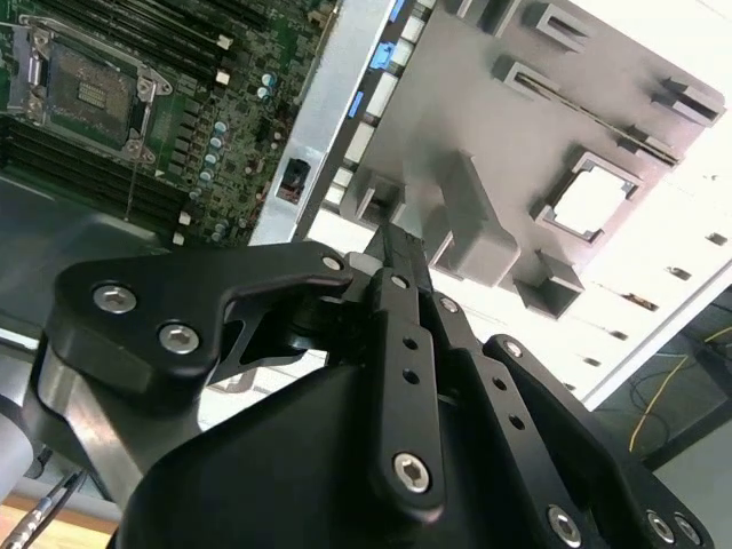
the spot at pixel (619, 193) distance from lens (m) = 0.34
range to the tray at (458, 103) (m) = 0.33
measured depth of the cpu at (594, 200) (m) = 0.35
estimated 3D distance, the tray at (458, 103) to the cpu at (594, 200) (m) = 0.13
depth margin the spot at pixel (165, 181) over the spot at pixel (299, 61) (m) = 0.05
